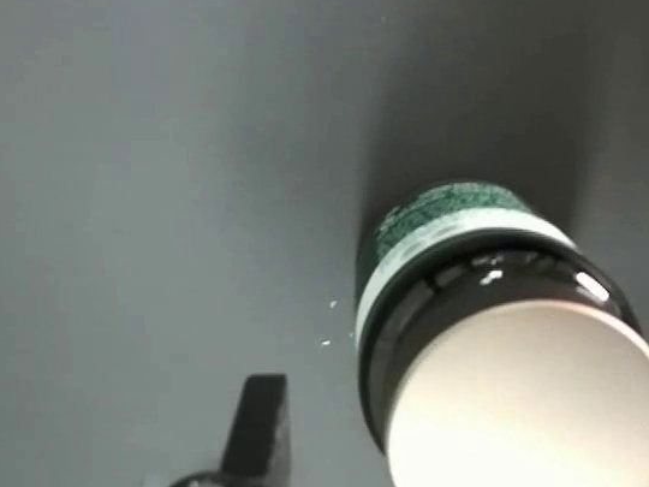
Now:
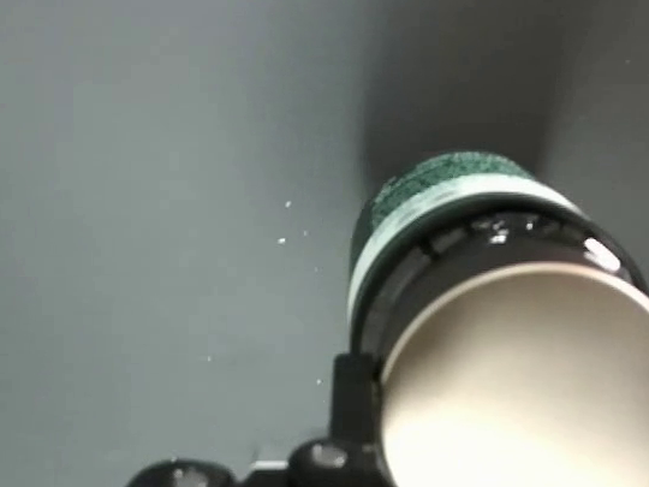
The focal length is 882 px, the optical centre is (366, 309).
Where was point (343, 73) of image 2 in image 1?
[353, 123]
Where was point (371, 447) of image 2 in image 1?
on the gripper
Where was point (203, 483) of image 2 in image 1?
on the gripper
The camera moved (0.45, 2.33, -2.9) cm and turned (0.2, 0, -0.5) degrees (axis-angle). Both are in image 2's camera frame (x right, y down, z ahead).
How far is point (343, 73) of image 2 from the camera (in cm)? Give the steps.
Match in image 1: (353, 123)
Lens distortion: small
With the camera's turn undone = (353, 123) rotated by (-0.2, 0, 0.5) degrees = (355, 126)
Shift in y = 126 − 73 = 53 px
Pixels from centre = 126 − 309 = -183 px
Depth = (focal length × move down − pixels from centre × move ahead) / shift = (882 × 2.33 − (-183) × (-2.9)) / 53 = (2055.06 − 530.7) / 53 = 1524.36 / 53 = 28.8 cm
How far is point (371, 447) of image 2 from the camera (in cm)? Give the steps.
Match in image 1: it moves with the camera, so can't triangulate
Estimated depth ≈ 12.8 cm
